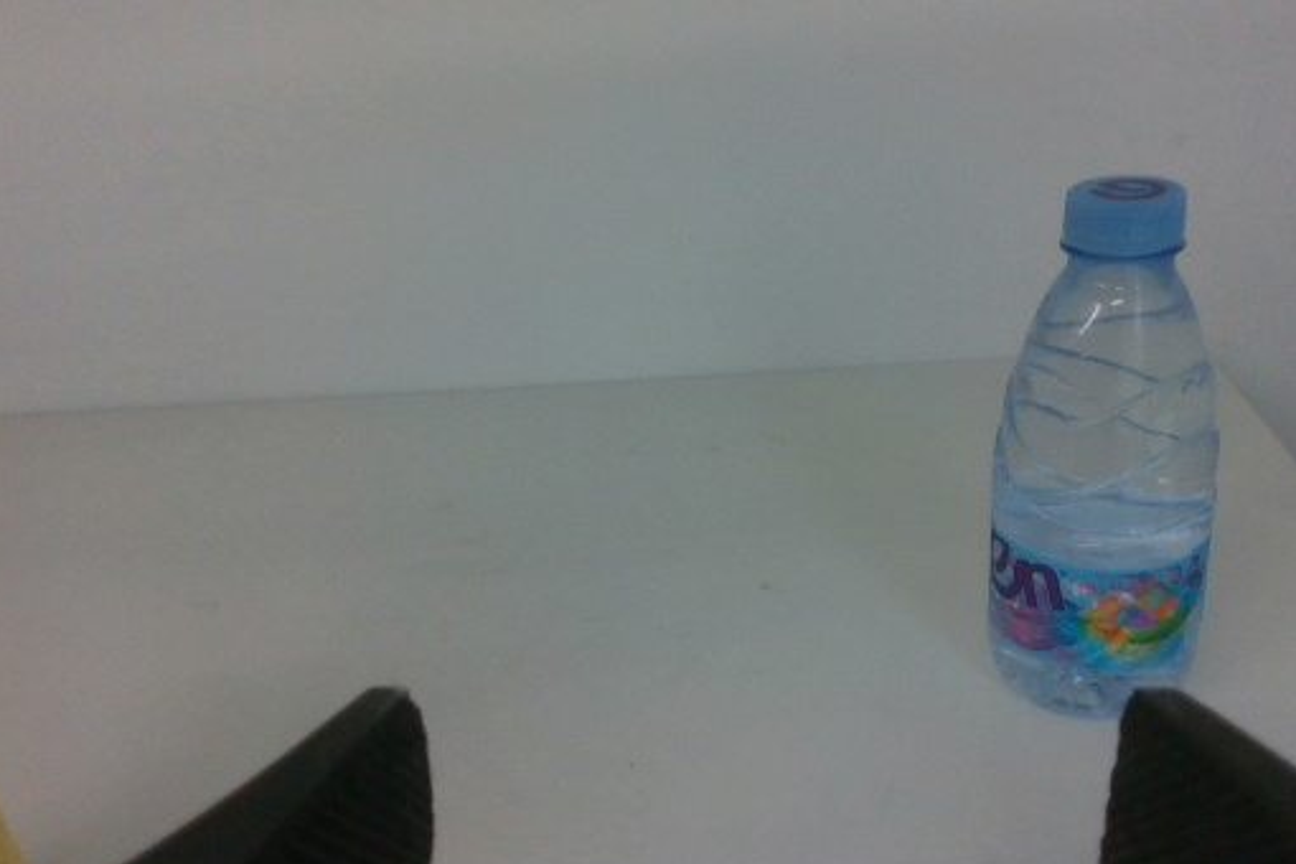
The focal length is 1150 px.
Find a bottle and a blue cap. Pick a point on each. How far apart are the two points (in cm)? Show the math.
Bottle: pixel (1109, 435), depth ≈ 33.3 cm
Blue cap: pixel (1127, 207), depth ≈ 31.0 cm
Offset in the image plane ≈ 6.1 cm
Depth offset = 33.3 - 31.0 = 2.3 cm
Distance = √(offset in the image plane² + depth offset²) = √(6.1² + 2.3²) = 6.5 cm
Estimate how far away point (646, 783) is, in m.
0.37
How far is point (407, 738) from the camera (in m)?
0.11
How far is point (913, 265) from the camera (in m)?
0.62
